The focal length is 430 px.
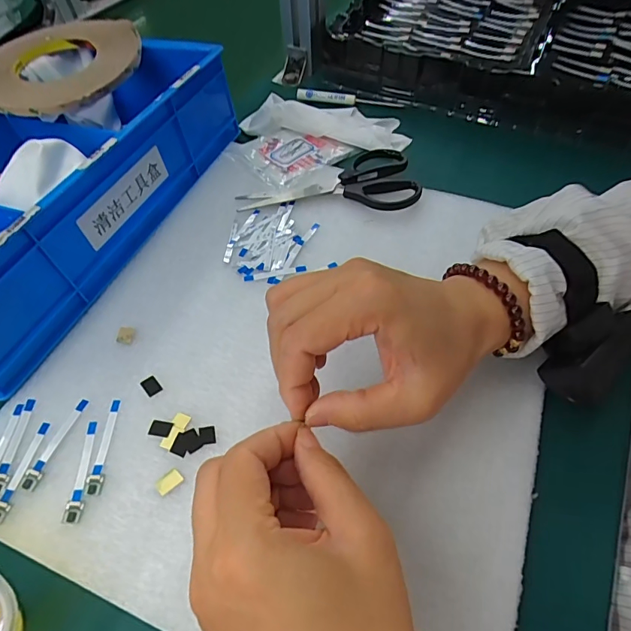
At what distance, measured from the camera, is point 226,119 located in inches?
18.20

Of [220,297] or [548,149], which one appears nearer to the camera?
[220,297]

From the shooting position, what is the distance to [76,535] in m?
0.242

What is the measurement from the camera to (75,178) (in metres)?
0.300

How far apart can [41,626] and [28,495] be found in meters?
0.069

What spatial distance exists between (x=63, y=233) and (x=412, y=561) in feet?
1.014

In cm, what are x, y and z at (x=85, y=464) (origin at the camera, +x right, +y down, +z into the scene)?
(-14.2, 9.2, 26.3)

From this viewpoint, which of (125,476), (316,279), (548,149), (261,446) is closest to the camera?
(261,446)

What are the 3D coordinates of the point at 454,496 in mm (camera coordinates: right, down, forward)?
(82, 106, 251)

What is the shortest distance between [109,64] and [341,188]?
0.849 ft

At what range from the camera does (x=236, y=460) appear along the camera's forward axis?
0.184 meters

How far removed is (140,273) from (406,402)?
0.247 m

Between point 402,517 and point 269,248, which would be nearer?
point 402,517

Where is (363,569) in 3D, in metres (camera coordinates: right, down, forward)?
(0.018, 0.096, 0.161)

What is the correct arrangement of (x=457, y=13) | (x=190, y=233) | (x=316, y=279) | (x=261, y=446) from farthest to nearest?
(x=457, y=13), (x=190, y=233), (x=316, y=279), (x=261, y=446)

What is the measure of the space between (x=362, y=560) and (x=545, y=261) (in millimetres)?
187

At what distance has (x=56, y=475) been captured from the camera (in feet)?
0.856

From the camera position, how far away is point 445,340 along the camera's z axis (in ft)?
0.690

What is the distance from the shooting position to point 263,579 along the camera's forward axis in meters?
0.149

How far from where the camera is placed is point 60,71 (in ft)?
1.495

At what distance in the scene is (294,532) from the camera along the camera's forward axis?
0.167 metres

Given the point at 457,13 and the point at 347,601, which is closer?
the point at 347,601

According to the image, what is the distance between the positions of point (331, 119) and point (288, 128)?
0.050 meters
